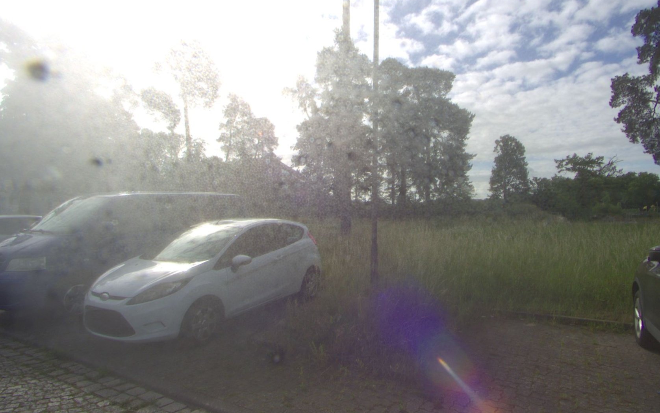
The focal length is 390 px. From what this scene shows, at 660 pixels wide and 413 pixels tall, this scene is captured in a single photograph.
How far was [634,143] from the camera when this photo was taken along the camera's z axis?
37.5 m

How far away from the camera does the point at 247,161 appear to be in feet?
228

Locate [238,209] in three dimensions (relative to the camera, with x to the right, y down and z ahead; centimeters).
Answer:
(-205, 5, 871)

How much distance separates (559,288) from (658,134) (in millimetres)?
41622

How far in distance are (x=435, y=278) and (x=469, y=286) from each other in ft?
5.81

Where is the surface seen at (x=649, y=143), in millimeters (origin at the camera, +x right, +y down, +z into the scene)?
(30641, -5784, 36854)

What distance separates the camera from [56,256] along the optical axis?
5.57 m

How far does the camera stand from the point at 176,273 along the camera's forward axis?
182 inches

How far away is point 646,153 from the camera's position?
3728 cm

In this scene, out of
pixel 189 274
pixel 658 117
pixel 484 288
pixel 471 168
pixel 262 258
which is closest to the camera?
pixel 189 274

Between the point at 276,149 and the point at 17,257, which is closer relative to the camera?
the point at 17,257

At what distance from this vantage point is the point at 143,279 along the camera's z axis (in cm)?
457

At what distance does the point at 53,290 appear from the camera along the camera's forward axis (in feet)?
18.2

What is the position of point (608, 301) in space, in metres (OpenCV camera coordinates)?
(4.28, 1.40, 5.86)

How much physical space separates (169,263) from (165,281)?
0.49 metres

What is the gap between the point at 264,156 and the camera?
202 feet

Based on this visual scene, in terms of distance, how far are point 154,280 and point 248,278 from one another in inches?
50.2

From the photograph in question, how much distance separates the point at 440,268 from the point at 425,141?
53067 mm

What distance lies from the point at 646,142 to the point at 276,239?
4414 centimetres

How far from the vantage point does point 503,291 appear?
6.35m

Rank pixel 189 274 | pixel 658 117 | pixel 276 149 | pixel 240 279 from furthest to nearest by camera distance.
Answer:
pixel 276 149, pixel 658 117, pixel 240 279, pixel 189 274

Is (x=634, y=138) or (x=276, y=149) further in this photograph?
(x=276, y=149)

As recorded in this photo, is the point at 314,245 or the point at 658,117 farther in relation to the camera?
the point at 658,117
